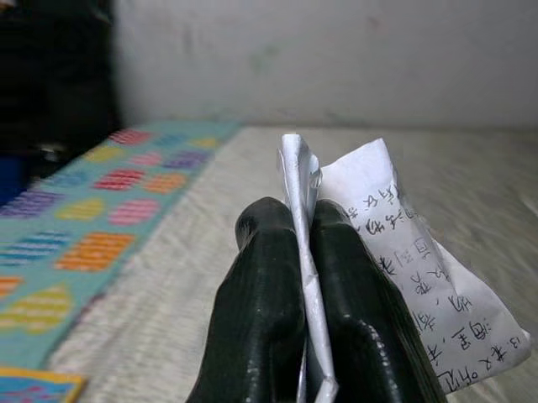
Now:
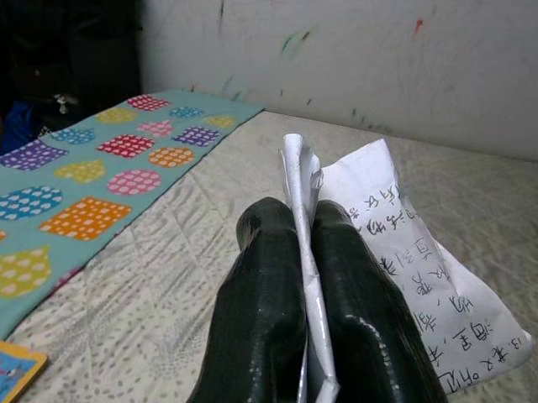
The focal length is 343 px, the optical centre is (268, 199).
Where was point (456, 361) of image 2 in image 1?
moved
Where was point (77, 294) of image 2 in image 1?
[100, 319]
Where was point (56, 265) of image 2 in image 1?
[75, 298]
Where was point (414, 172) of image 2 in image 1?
[393, 159]
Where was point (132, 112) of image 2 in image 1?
[118, 148]
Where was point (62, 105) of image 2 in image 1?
[50, 153]
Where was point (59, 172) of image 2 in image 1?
[60, 215]
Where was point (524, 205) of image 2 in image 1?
[497, 171]
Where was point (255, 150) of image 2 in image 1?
[241, 164]
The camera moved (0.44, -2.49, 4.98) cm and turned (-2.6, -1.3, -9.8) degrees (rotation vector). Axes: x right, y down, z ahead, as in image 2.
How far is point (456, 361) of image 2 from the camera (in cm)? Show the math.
In image 1: it moved, so can't triangulate
Estimated depth ≈ 10.5 cm
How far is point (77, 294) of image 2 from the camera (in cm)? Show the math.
In image 1: (100, 319)
Lens distortion: small
Corrected for the turn = (100, 319) rotated by (2.6, 1.3, 9.8) degrees = (95, 272)
Shift in y = 272 − 294 = -22 px
Pixels from centre = 272 − 199 = 73 px
Depth = (focal length × move down − pixels from centre × move ahead) ÷ shift = (343 × (-2.49) − 73 × 4.98) ÷ (-22) = (-854.07 − 363.54) ÷ (-22) = -1217.61 ÷ (-22) = 55.3 cm
